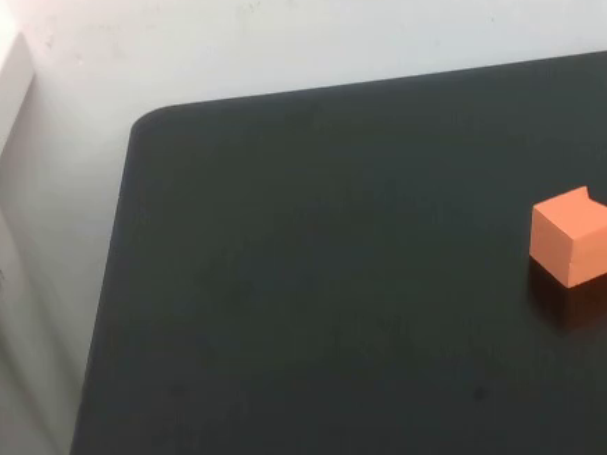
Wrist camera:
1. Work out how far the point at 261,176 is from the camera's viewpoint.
approx. 61.6 cm
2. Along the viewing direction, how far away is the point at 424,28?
approx. 70.8 cm
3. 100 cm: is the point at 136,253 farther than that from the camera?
no
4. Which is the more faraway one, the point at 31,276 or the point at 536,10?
the point at 31,276
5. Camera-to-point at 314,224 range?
approx. 56.0 cm
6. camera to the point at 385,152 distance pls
approx. 62.5 cm
